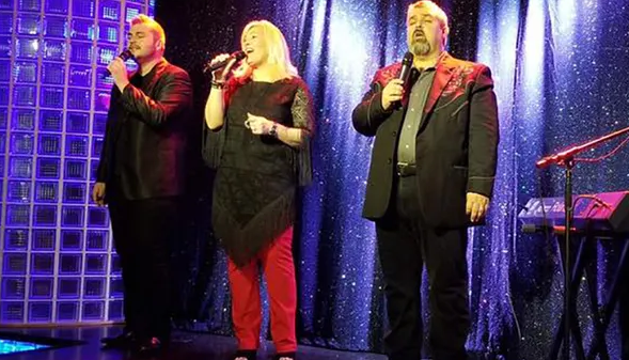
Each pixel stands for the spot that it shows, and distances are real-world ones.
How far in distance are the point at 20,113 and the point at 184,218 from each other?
127 cm

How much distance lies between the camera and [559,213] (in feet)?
10.0

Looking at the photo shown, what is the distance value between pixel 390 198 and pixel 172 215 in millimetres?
1444

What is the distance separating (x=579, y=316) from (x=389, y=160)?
138 cm

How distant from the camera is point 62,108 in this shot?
5.51m

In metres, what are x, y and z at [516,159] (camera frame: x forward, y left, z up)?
(4.24, -1.06, 0.11)

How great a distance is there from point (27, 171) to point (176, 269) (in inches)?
46.2

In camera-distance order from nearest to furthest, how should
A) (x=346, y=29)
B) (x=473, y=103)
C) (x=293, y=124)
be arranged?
(x=473, y=103)
(x=293, y=124)
(x=346, y=29)

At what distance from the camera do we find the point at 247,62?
415cm

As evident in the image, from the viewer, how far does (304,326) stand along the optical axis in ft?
15.8

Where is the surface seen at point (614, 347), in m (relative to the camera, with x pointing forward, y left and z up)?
(3.95, -1.47, -0.82)

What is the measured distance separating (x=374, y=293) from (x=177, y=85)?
1.56 m

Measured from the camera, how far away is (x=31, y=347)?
487 cm

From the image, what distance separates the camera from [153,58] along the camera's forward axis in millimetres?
4523

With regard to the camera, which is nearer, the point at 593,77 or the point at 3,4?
the point at 593,77

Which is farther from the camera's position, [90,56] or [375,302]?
[90,56]

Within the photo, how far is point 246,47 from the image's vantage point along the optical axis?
4.15 m

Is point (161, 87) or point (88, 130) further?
point (88, 130)

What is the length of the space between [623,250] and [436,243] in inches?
29.9

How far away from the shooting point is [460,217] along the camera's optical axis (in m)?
3.29

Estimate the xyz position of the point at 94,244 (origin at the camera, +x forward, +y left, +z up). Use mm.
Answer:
(5620, 1470, -429)

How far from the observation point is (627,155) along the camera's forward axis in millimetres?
3952

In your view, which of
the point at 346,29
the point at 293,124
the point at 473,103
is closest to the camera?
the point at 473,103
